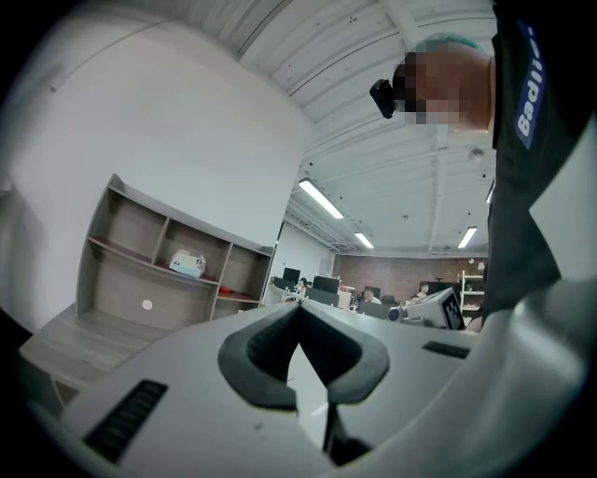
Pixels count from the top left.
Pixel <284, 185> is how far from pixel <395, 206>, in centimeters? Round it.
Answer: About 272 cm, straight-line.
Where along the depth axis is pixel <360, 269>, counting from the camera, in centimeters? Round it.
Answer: The camera is 534 cm from pixel <360, 269>.
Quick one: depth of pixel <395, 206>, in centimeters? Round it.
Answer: Looks like 266 cm.
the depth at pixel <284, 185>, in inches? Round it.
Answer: The camera is 43 in from pixel <284, 185>.
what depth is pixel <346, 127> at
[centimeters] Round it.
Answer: Pixel <346, 127> sits about 144 cm away.
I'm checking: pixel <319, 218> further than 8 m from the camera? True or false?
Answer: false
